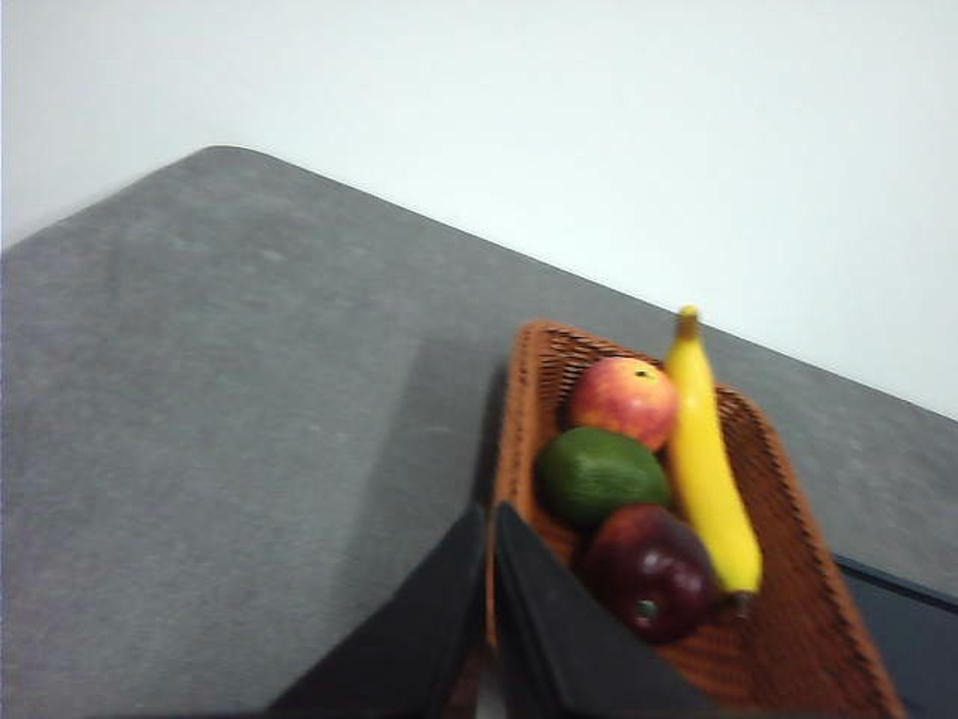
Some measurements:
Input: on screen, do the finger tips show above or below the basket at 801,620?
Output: above
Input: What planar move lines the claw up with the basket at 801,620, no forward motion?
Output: 16.1 cm right, then 18.1 cm down
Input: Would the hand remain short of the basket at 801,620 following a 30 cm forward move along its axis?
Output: no
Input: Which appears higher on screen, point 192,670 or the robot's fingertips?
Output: the robot's fingertips
